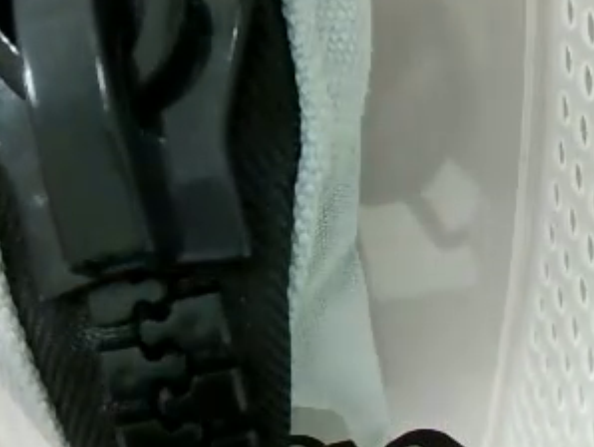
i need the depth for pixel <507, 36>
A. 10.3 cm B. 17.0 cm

B.

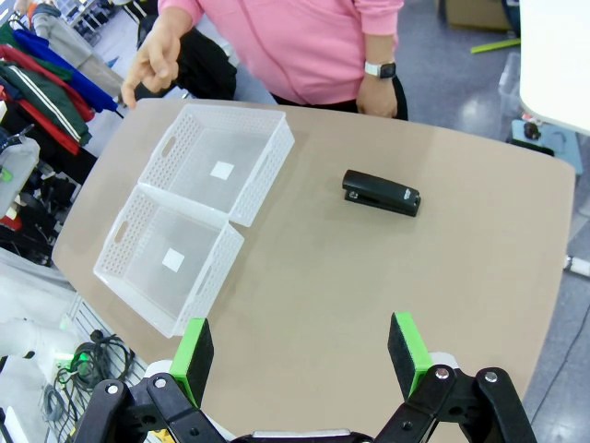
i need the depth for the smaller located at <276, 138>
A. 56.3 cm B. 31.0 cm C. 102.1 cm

A.

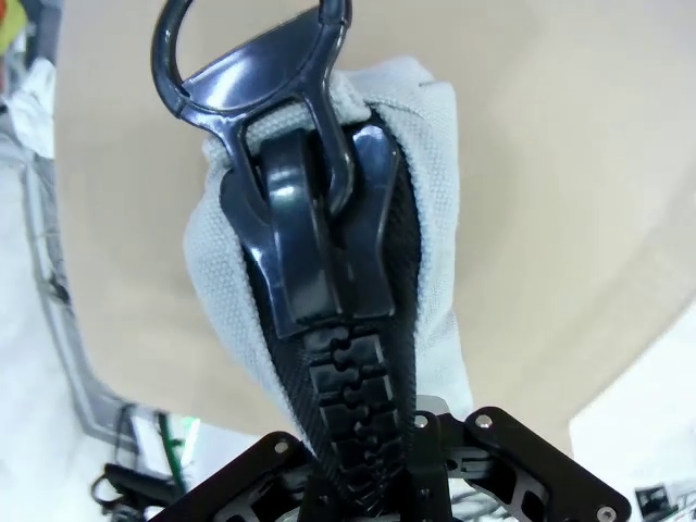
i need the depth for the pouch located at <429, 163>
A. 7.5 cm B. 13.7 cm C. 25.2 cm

A.

